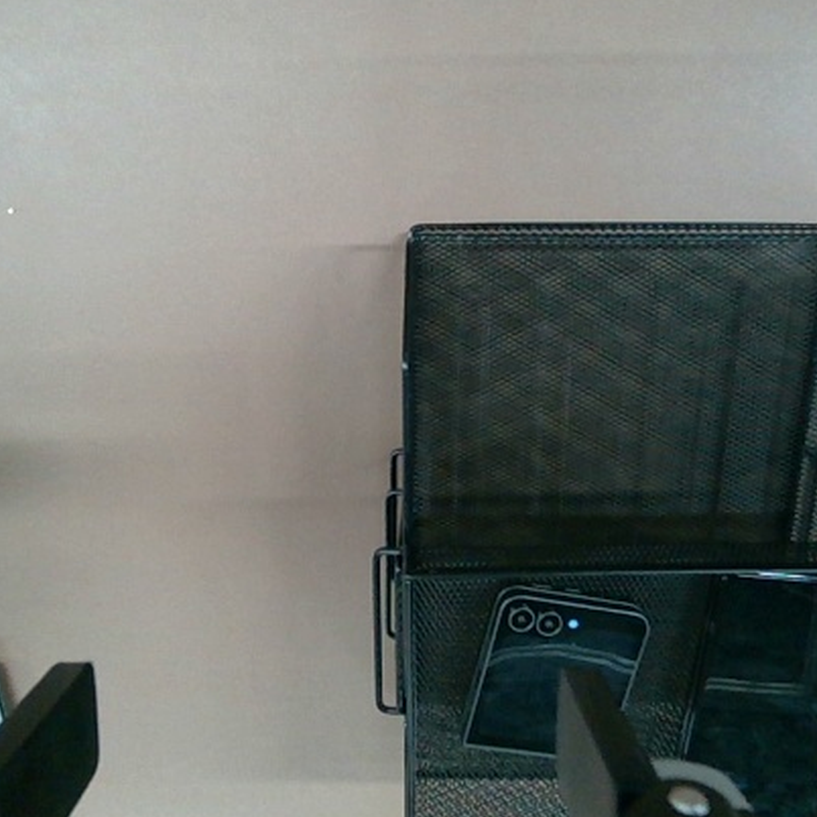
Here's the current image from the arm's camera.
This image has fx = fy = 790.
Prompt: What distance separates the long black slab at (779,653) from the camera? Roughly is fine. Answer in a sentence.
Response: Its depth is about 37 cm.

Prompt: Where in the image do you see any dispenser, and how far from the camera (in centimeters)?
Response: I don't see any dispenser in this image.

